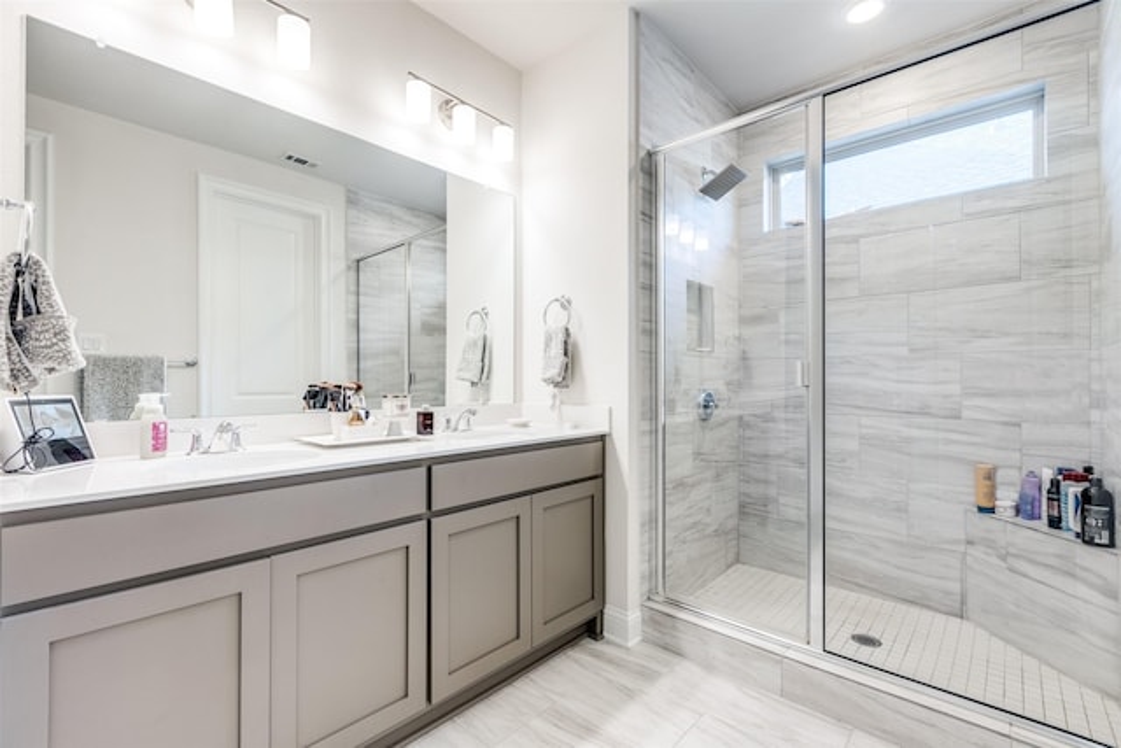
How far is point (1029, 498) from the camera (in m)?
2.207
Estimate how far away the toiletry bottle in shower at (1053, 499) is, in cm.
208.4
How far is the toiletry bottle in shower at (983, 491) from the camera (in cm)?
233.6
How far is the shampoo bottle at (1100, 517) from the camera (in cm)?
189.4
